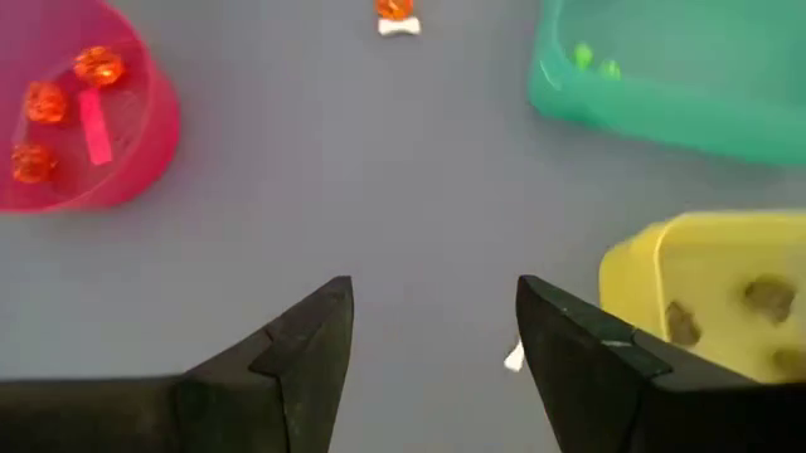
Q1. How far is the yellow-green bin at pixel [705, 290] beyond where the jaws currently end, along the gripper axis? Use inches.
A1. About 4.3 inches.

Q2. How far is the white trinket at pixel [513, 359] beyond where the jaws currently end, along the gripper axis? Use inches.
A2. About 3.6 inches.

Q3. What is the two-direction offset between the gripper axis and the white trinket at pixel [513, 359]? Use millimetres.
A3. Right by 51 millimetres; down by 94 millimetres.

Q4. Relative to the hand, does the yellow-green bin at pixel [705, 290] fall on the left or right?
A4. Right.

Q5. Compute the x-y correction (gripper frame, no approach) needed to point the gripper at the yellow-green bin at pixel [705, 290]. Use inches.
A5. Right by 6.4 inches; down by 2.4 inches.

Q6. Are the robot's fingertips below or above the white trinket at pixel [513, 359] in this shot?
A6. Above.

